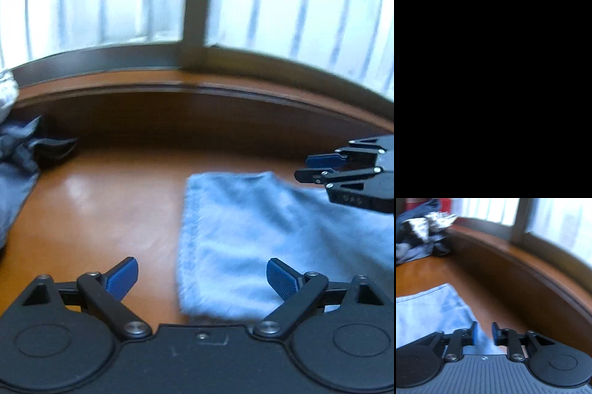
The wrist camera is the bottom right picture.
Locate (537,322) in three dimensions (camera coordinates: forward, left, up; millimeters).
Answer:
(212, -90, -53)

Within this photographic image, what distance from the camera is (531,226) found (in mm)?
274

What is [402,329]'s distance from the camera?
0.133 meters

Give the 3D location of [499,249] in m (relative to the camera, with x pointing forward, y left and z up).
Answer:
(0.243, -0.014, 0.105)

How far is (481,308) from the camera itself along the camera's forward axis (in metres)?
0.220

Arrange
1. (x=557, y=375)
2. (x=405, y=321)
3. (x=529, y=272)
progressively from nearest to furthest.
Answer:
(x=557, y=375), (x=405, y=321), (x=529, y=272)

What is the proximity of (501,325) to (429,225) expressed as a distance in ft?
1.571

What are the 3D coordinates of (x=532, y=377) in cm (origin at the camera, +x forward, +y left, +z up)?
(4.0, -1.9, -3.8)

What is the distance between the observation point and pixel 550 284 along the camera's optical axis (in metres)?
0.177

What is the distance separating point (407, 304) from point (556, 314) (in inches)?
11.17

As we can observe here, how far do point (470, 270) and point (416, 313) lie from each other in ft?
0.689

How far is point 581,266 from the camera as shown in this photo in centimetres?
20.5

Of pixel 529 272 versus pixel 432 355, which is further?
pixel 529 272

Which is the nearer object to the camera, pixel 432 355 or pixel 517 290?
pixel 432 355

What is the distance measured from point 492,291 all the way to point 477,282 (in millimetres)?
49

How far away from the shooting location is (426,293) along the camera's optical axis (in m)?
0.210

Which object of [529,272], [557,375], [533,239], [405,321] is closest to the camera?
[557,375]

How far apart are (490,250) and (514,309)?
5.93 inches

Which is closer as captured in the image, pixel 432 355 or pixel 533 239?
pixel 432 355

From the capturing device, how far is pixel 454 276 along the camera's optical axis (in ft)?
0.963

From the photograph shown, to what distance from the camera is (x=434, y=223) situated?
0.352m

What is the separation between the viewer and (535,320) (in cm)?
21.7

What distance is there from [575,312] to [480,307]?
0.582ft
